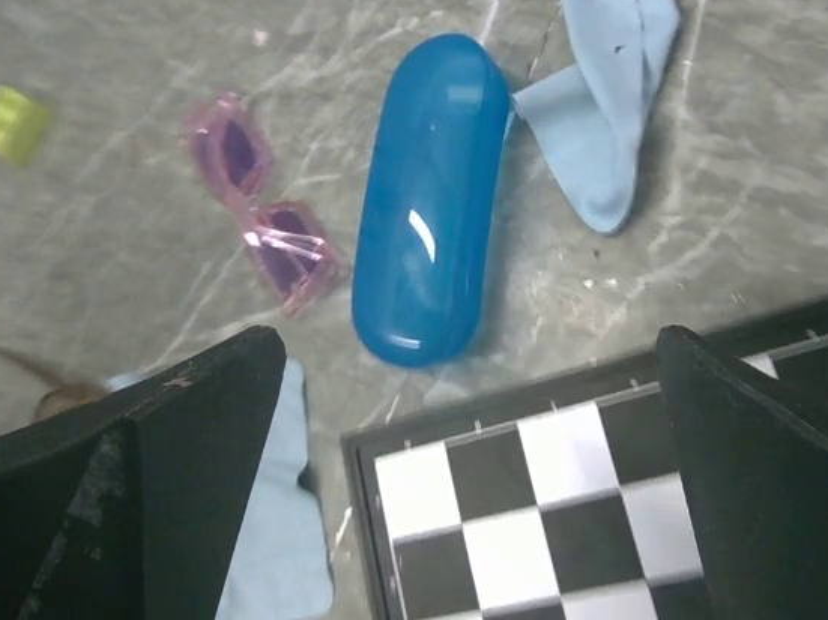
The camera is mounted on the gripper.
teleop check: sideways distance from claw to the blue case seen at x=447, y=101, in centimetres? Relative to the jaws, the side-to-side position of the blue case seen at x=447, y=101 is 1.4 centimetres to the left.
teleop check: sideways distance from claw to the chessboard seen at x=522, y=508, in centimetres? Relative to the jaws, the side-to-side position of the chessboard seen at x=522, y=508 is 2.0 centimetres to the right.
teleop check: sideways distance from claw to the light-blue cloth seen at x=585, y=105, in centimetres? Relative to the jaws, the side-to-side position of the light-blue cloth seen at x=585, y=105 is 5.2 centimetres to the right.
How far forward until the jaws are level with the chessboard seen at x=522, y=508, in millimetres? The approach-axis offset between the TCP and the chessboard seen at x=522, y=508 is 14 millimetres.
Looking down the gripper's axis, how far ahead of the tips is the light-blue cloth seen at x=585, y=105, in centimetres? Along where the gripper points, the separation between its tips and the light-blue cloth seen at x=585, y=105 is 17.5 centimetres.
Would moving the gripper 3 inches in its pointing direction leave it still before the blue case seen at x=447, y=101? Yes
